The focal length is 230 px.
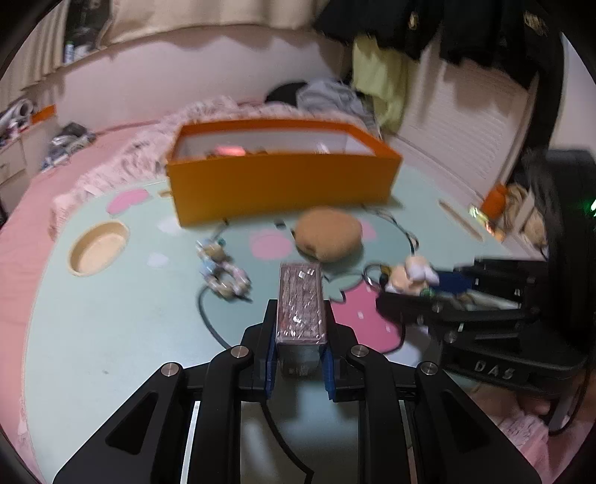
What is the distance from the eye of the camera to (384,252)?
0.676ft

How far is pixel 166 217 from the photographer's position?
0.207m

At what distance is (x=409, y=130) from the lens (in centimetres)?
83.9

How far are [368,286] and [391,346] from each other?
5.3 cm

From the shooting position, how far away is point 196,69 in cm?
87.9

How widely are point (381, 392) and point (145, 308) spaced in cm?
15.5

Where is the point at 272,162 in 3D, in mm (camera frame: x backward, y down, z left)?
(-181, -73, 19)

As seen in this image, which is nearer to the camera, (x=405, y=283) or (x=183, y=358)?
(x=183, y=358)

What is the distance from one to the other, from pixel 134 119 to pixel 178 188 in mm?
1333

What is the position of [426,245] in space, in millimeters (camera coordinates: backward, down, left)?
(-223, -5, -143)

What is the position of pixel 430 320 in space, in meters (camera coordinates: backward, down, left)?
(-0.105, 0.038, -0.073)

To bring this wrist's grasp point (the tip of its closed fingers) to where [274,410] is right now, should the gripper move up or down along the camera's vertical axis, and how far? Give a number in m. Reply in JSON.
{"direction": "down", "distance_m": 0.053}

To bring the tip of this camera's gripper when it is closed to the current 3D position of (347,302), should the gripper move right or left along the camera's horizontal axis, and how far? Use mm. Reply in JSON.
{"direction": "right", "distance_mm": 38}

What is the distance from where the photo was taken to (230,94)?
41.97 inches

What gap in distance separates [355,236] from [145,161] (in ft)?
1.989

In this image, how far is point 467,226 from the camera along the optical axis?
273mm

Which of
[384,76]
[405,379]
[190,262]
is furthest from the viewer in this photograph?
[384,76]

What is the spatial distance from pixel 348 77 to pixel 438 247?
52.75 inches

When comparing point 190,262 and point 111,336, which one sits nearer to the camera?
point 111,336

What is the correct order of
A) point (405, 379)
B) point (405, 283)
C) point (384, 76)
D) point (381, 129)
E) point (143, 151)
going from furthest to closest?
point (381, 129) > point (384, 76) > point (143, 151) > point (405, 283) > point (405, 379)

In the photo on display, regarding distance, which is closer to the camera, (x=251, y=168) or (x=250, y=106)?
(x=251, y=168)

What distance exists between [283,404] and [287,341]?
5.5 cm

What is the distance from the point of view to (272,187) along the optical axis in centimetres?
20.0

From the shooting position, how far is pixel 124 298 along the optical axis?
5.35 inches

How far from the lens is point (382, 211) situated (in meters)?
0.260

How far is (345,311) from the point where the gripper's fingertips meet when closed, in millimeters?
44

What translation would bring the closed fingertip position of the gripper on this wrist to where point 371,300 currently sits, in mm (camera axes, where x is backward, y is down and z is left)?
(-34, 4, -57)
